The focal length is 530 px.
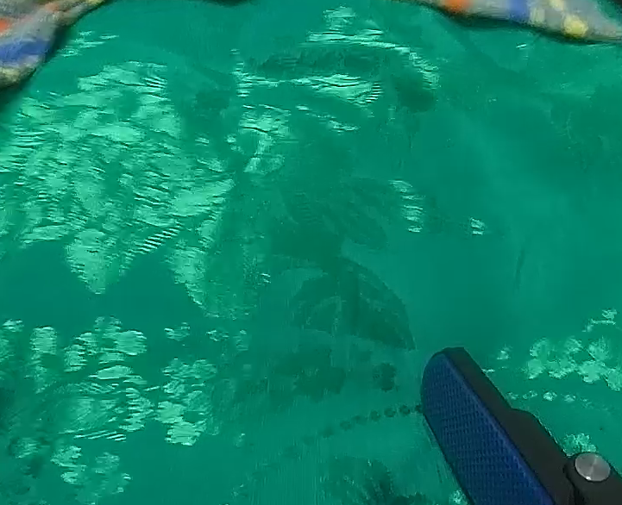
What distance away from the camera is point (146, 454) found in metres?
0.097

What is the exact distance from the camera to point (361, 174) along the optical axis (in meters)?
0.153

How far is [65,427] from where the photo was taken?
0.097 meters

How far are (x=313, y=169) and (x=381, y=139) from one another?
0.087 feet

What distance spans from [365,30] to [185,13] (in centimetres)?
7.9

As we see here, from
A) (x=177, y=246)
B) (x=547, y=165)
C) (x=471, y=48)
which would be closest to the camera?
(x=177, y=246)

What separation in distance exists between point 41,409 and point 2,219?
0.183ft

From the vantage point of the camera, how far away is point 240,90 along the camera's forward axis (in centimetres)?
17.3

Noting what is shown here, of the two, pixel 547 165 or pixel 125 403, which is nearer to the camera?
pixel 125 403

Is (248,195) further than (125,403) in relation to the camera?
Yes

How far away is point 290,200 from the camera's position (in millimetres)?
144

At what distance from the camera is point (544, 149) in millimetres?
161

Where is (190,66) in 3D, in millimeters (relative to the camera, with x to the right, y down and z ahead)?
(-42, -67, 180)

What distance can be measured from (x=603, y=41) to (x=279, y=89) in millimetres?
166

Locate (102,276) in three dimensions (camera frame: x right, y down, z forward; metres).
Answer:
(-0.049, 0.006, 0.120)

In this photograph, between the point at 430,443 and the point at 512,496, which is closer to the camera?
the point at 512,496

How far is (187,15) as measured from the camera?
0.672ft

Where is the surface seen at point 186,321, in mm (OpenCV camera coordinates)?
(-28, 16, 117)

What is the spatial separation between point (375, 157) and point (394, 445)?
8.5 cm

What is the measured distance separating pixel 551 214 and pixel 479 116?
0.044m

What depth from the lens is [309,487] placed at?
9.8cm

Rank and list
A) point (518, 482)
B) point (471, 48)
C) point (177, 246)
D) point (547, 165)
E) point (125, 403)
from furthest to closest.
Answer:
point (471, 48)
point (547, 165)
point (177, 246)
point (125, 403)
point (518, 482)

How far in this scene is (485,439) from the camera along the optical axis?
0.087m
